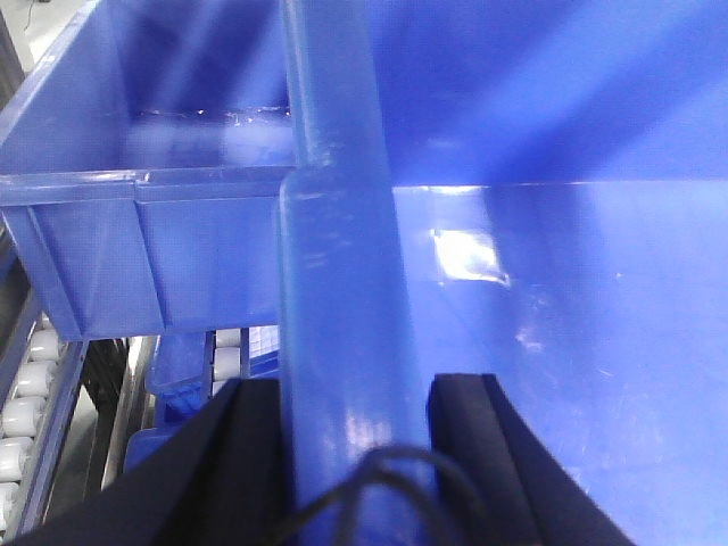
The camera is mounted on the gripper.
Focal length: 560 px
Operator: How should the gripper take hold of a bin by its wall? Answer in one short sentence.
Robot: Line the fingers up on either side of the wall's top edge and close them gently before lifting.
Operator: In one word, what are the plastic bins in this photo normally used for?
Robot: Storage
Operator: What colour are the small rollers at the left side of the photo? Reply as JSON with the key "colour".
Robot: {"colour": "white"}
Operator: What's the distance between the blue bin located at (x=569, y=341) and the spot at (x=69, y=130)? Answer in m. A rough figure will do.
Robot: Close to 0.45 m.
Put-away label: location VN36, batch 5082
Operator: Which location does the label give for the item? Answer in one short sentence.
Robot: The label gives the location as VN36.
